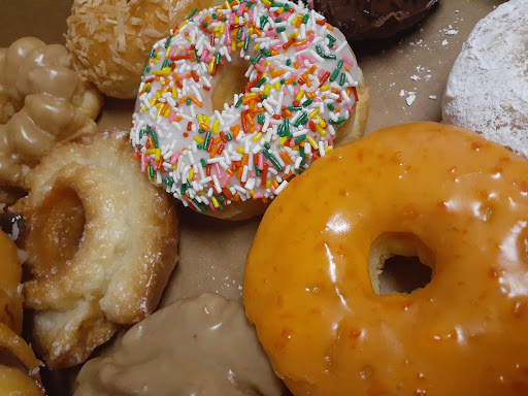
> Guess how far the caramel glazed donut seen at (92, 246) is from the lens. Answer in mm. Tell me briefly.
The depth of the caramel glazed donut seen at (92, 246) is 311 mm.
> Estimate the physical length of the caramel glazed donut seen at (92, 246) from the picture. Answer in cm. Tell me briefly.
The actual length of the caramel glazed donut seen at (92, 246) is close to 8.8 cm.
